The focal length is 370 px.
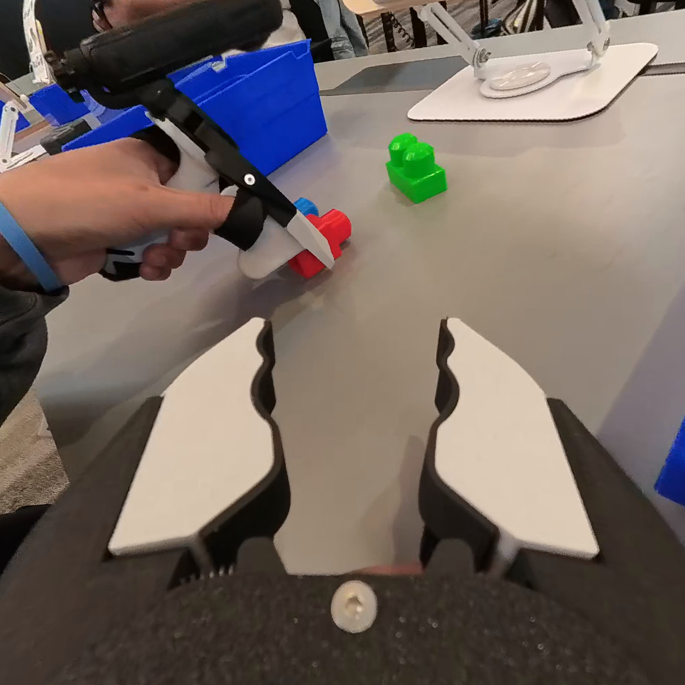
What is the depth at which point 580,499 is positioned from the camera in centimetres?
6.5

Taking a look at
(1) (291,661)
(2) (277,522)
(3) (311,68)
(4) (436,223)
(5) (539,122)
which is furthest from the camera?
(3) (311,68)

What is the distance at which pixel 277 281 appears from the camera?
323 mm

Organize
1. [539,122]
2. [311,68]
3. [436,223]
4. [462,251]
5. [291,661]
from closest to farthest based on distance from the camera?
1. [291,661]
2. [462,251]
3. [436,223]
4. [539,122]
5. [311,68]

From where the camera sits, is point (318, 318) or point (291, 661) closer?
point (291, 661)

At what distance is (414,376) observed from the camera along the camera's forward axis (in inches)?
8.33

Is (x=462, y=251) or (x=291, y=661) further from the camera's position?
(x=462, y=251)

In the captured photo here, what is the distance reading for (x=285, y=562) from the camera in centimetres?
16.8

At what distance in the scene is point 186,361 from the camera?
0.951 feet

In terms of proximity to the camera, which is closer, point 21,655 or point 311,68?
point 21,655

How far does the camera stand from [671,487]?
0.362 ft

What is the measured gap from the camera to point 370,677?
4.2 centimetres

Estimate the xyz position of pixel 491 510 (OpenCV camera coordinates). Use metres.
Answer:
(0.026, 0.030, 0.064)

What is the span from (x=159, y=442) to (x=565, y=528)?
0.257ft

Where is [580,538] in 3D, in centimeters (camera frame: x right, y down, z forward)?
(3.9, 3.2, 5.9)

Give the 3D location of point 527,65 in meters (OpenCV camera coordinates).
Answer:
(0.210, -0.313, 0.419)

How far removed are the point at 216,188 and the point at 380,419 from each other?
18.4cm

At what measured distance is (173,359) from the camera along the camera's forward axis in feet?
0.977

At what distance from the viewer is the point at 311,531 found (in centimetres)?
17.3

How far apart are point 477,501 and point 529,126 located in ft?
1.349

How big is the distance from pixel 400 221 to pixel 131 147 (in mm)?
199

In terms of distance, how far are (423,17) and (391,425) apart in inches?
16.97

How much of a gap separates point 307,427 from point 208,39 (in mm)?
225
